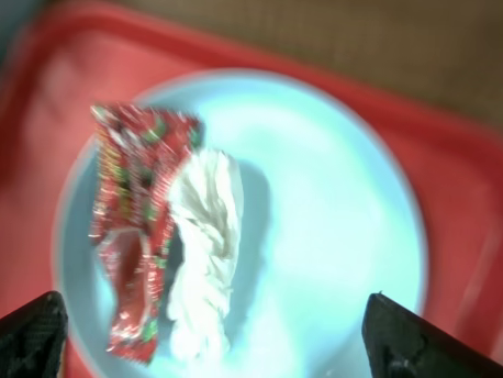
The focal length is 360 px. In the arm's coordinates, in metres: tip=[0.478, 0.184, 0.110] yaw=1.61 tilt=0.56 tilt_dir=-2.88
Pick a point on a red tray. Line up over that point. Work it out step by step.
Red tray: at (493, 191)
Going straight down, the gripper lands at: (241, 263)
Gap right in the image ≈ 0.130 m
Gap up in the image ≈ 0.040 m
Image right, in the arm's axes = (cos(yaw), sin(yaw)) = (cos(1.61), sin(1.61)) = (-0.039, 0.999)
Image up, in the arm's axes = (-sin(yaw), cos(yaw)) = (-0.999, -0.039)
Move = gap right · image right + gap up · image up = 0.130 · (-0.039, 0.999) + 0.040 · (-0.999, -0.039) = (-0.045, 0.128) m
New position = tip + move = (0.478, 0.184) + (-0.045, 0.128) = (0.433, 0.312) m
Distance to move = √((-0.045)² + 0.128²) = 0.136 m
Lined up before the move (within 0.02 m)? 0.136 ≥ 0.02, so no
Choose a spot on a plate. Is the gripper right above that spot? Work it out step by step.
Plate: at (338, 203)
Going straight down, the gripper lands at: (241, 263)
Gap right in the image ≈ 0.053 m
Gap up in the image ≈ 0.034 m
Image right, in the arm's axes = (cos(yaw), sin(yaw)) = (cos(1.61), sin(1.61)) = (-0.039, 0.999)
Image up, in the arm's axes = (-sin(yaw), cos(yaw)) = (-0.999, -0.039)
Move = gap right · image right + gap up · image up = 0.053 · (-0.039, 0.999) + 0.034 · (-0.999, -0.039) = (-0.036, 0.052) m
New position = tip + move = (0.478, 0.184) + (-0.036, 0.052) = (0.442, 0.236) m
Distance to move = √((-0.036)² + 0.052²) = 0.063 m
Lined up (within 0.02 m)? 0.063 ≥ 0.02, so no
